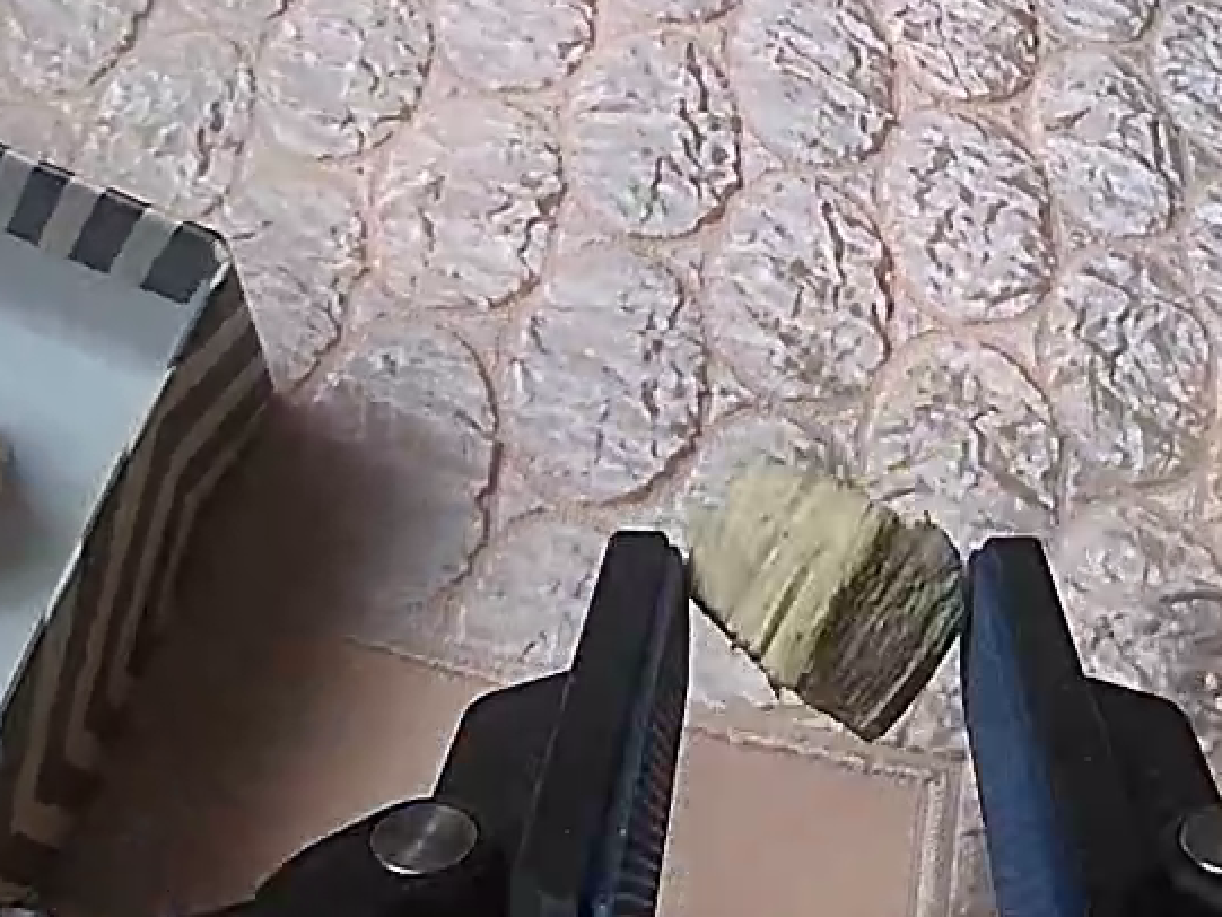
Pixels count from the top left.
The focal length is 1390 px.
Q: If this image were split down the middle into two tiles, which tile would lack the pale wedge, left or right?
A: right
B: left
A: B
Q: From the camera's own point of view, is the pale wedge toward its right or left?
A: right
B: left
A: A
